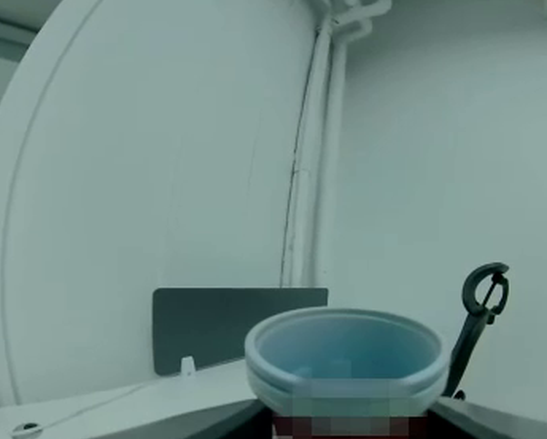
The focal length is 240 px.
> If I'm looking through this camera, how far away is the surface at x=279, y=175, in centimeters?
116.2 cm.
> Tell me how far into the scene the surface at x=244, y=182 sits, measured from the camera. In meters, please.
Roughly 1.010 m from the viewpoint.
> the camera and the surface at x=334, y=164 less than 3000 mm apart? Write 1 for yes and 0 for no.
1
